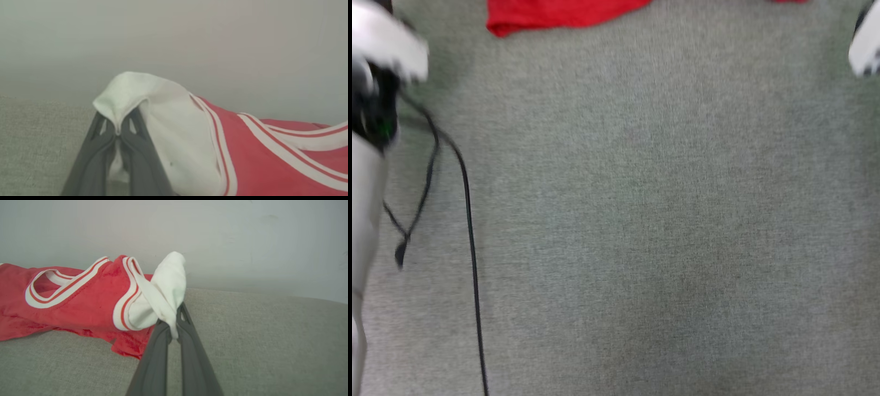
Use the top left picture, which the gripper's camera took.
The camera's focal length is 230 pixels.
- Camera distance of the spot at pixel column 46, row 136, in cm? Format: JSON
- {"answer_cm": 15.5}
- Camera distance of the spot at pixel column 56, row 157, in cm? Format: JSON
- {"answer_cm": 14.6}
- Camera distance of the spot at pixel column 11, row 159, in cm? Format: JSON
- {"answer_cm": 13.0}
- Camera distance of the spot at pixel column 47, row 148, in cm? Format: JSON
- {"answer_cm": 14.8}
- Camera distance of the spot at pixel column 6, row 141, in cm? Format: JSON
- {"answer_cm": 13.7}
- Camera distance of the spot at pixel column 345, row 18, in cm? Format: JSON
- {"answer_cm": 35.6}
- Let me know the depth of the spot at pixel column 121, row 49. Measure in cm. Format: JSON
- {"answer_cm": 31.9}
